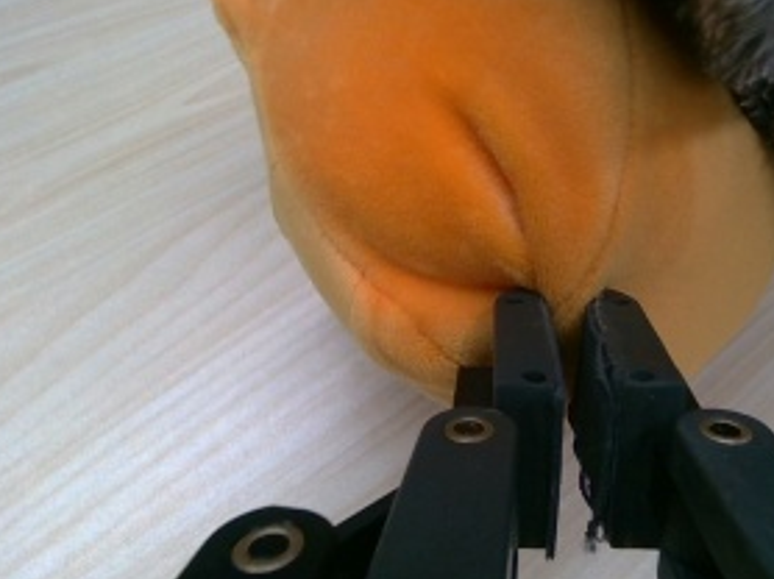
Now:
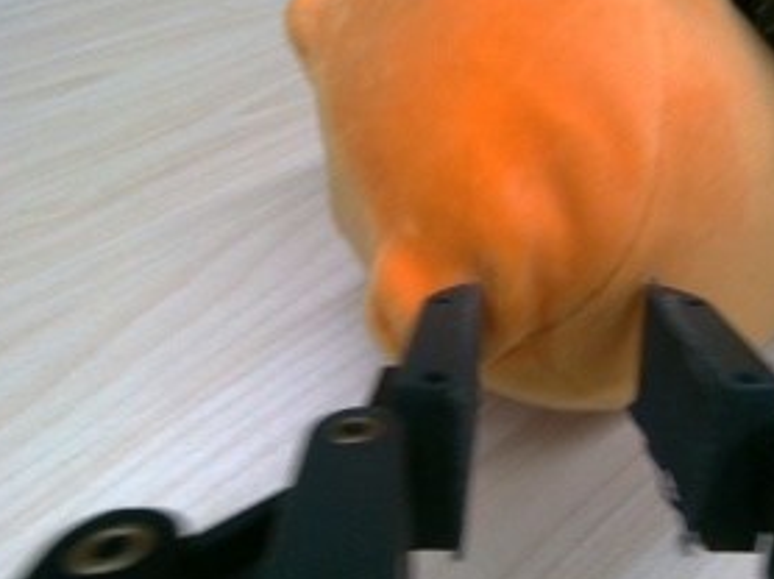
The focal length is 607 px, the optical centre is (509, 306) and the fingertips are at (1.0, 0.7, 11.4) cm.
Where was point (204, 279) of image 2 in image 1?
[149, 277]
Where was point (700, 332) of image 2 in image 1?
[616, 330]
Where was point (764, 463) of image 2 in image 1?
[658, 462]
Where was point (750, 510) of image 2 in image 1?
[652, 508]
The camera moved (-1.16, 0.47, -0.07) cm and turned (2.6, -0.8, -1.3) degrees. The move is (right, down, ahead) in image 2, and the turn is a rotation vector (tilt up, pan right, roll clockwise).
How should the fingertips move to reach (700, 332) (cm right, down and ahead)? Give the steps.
Same point in image 1: (616, 330)
Lens distortion: small
Without the rotation = (616, 330) rotated by (-2.6, 0.8, 1.3) degrees = (624, 360)
Parallax in x = 624 - 700 = -76 px
Pixels from centre = 624 - 509 = 115 px
Depth = (focal length * move right - pixels from centre * move ahead) / parallax = (607 * (-1.16) - 115 * (-0.07)) / (-76) = (-704.12 - (-8.05)) / (-76) = -696.07 / (-76) = 9.2 cm
Right of the camera = (x - centre x) * depth / focal length = (700 - 509) * 9.2 / 607 = 2.9 cm
Down from the camera = (y - centre y) * depth / focal length = (332 - 306) * 9.2 / 607 = 0.4 cm
From the fingertips = (right, down, depth) - fingertips = (2.9, 0.4, 9.2) - (1.0, 0.7, 11.4) = (1.9, -0.3, -2.2) cm
Between the fingers? yes
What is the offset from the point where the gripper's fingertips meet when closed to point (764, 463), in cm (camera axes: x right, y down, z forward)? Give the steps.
Same point in image 1: (658, 462)
Lens distortion: small
Without the rotation = (658, 462) rotated by (-2.6, 0.8, 1.3) degrees = (665, 496)
Parallax in x = 665 - 764 = -99 px
Pixels from centre = 665 - 509 = 156 px
Depth = (focal length * move right - pixels from centre * move ahead) / parallax = (607 * (-1.16) - 156 * (-0.07)) / (-99) = (-704.12 - (-10.92)) / (-99) = -693.2 / (-99) = 7.0 cm
Right of the camera = (x - centre x) * depth / focal length = (764 - 509) * 7.0 / 607 = 2.9 cm
Down from the camera = (y - centre y) * depth / focal length = (463 - 306) * 7.0 / 607 = 1.8 cm
From the fingertips = (right, down, depth) - fingertips = (2.9, 1.8, 7.0) - (1.0, 0.7, 11.4) = (1.9, 1.1, -4.4) cm
Between the fingers? maybe
